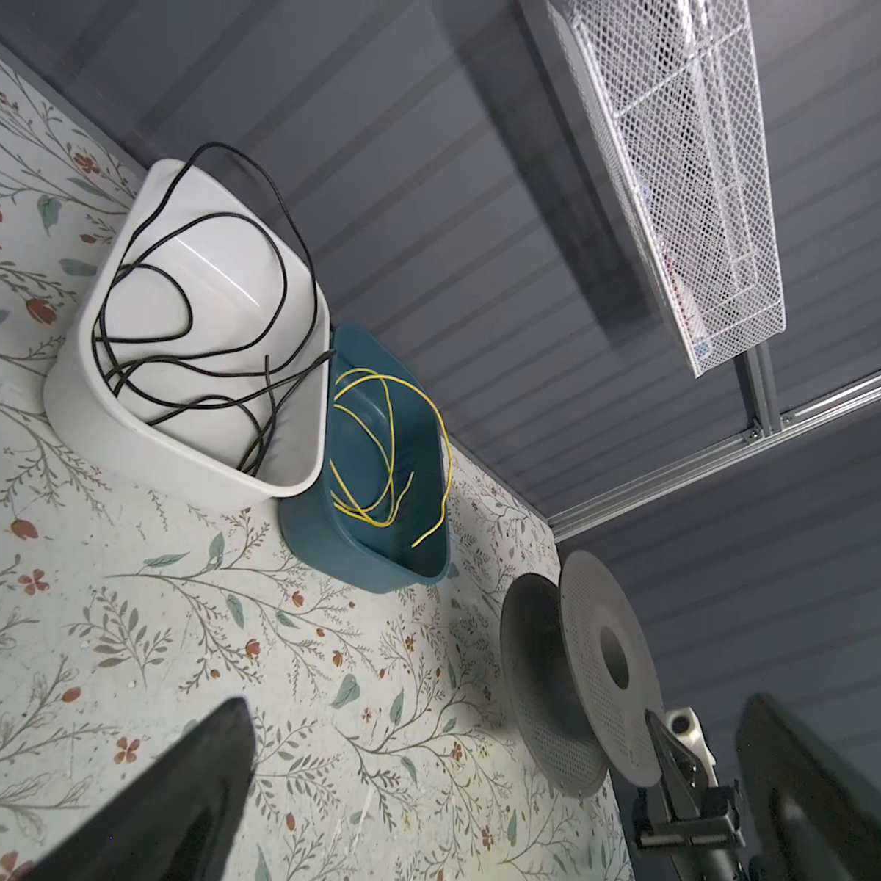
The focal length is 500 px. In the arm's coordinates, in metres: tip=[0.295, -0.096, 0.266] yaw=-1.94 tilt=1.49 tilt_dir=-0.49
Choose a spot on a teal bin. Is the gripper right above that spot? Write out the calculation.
Teal bin: pixel (356, 552)
Going straight down, the gripper lands: left of the picture
Offset right in the picture: about 0.096 m
Offset up in the picture: about 0.216 m
Picture right, in the arm's axes = (cos(yaw), sin(yaw)) = (cos(-1.94), sin(-1.94)) = (-0.361, -0.933)
Picture up, in the arm's axes = (-sin(yaw), cos(yaw)) = (0.933, -0.361)
Move = offset right * picture right + offset up * picture up = 0.096 * (-0.361, -0.933) + 0.216 * (0.933, -0.361) = (0.167, -0.168) m
Goal = tip + move = (0.295, -0.096) + (0.167, -0.168) = (0.462, -0.264) m
Distance to move = sqrt(0.167^2 + (-0.168)^2) = 0.237 m
Lined up (within 0.02 m)? 0.237 >= 0.02, so no
